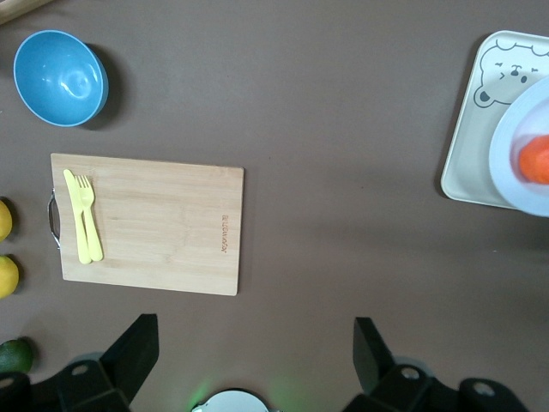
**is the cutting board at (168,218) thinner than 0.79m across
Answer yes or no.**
yes

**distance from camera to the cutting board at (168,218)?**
0.583m

